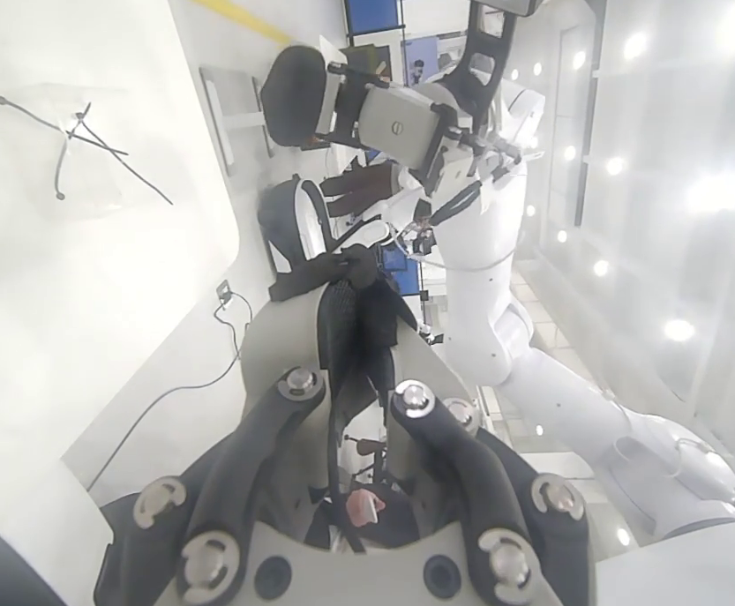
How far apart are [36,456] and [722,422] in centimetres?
572.9

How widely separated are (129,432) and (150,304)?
3.418 ft

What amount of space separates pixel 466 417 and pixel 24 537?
0.76m

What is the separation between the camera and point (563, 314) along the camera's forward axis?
18.734 feet

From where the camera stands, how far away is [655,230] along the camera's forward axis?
14.802 feet

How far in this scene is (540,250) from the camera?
20.621 ft

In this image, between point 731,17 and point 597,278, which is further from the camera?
point 597,278

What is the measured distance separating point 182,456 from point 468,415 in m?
1.63

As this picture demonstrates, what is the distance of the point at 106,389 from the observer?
34.9 centimetres

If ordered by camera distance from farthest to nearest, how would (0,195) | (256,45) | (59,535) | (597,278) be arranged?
1. (597,278)
2. (256,45)
3. (59,535)
4. (0,195)

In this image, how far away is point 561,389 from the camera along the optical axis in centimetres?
51.1

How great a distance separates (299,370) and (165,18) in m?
0.58

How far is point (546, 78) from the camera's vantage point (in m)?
5.74

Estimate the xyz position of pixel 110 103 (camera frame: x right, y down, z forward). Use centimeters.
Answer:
(-24.8, -19.3, 37.8)

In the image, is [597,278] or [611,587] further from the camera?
[597,278]

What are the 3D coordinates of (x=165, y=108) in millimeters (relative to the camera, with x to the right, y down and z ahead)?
(-240, -231, 463)

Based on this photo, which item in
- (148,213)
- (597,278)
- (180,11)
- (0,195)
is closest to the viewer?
(0,195)

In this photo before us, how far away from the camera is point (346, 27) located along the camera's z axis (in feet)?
16.52

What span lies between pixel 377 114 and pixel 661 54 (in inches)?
223.75

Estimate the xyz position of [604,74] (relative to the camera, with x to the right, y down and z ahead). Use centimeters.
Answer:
(294.7, -284.0, 484.2)

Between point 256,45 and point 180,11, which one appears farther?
point 256,45

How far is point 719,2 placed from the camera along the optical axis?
3.69 m

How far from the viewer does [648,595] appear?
33.5 centimetres
